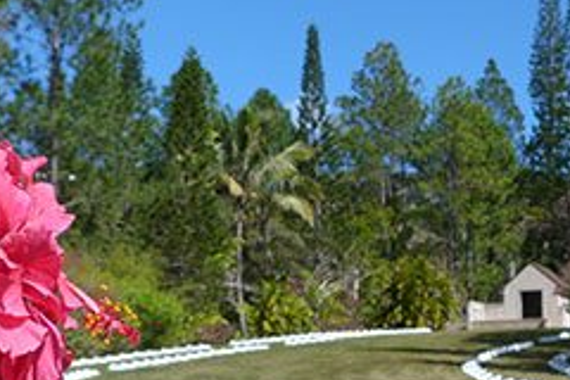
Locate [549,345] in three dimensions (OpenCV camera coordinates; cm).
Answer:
(597, 351, 2842)

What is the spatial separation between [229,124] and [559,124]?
14.6 meters

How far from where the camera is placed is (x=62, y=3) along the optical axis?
3213 centimetres

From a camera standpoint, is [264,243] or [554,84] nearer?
[264,243]

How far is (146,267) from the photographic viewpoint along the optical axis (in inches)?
1208

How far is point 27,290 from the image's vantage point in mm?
776

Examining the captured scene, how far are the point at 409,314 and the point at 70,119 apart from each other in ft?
37.8

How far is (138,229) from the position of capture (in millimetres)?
33680

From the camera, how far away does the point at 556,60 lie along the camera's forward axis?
48.9 metres

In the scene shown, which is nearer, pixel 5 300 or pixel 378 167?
pixel 5 300

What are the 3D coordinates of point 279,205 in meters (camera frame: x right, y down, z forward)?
(-0.16, 0.45, 37.38)

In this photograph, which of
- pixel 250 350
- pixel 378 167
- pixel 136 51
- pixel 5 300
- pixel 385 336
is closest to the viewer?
pixel 5 300

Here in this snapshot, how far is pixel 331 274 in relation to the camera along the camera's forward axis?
136 ft

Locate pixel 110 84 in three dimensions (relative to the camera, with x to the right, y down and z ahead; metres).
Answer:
(-4.22, -2.57, 32.00)

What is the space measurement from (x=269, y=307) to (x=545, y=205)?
20.2 m

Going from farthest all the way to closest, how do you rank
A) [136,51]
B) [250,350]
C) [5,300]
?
[136,51], [250,350], [5,300]

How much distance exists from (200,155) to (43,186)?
35271 mm

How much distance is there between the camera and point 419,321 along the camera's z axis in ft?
121

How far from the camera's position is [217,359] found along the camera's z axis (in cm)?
2441

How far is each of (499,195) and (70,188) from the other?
77.0ft

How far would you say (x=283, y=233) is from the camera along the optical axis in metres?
38.4

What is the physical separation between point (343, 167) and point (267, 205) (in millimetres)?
15587
